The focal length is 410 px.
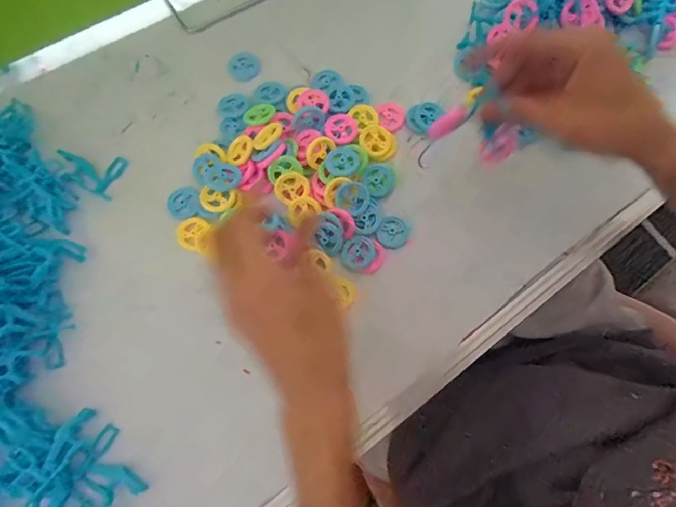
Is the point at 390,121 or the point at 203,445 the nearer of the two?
the point at 203,445

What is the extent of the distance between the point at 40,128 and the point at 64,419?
0.844ft

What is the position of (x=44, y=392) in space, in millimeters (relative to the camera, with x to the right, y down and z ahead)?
(-220, 105, 324)

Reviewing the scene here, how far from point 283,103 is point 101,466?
1.111 ft

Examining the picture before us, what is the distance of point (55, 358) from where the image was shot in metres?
0.335

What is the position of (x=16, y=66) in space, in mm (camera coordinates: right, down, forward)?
(-314, -184, 425)

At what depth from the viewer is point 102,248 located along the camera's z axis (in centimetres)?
37.0

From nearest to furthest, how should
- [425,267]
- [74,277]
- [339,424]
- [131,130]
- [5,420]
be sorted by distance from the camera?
[339,424] < [5,420] < [74,277] < [131,130] < [425,267]

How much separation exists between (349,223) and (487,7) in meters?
0.272

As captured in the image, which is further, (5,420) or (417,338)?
(417,338)

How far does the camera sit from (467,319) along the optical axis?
50.6 centimetres

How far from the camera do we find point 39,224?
0.355m

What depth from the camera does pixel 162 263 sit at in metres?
0.378

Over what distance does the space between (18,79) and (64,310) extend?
0.794 feet

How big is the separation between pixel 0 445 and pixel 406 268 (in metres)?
0.403

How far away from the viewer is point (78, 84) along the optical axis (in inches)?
16.22

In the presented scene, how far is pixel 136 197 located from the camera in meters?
0.381

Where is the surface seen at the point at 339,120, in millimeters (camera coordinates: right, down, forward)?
(3, -123, 375)

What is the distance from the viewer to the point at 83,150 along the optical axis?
15.23 inches

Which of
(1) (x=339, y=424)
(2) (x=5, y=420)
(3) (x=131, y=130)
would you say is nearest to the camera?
(1) (x=339, y=424)

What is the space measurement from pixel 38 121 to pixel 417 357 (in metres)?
0.467

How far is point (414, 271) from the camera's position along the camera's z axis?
0.509m
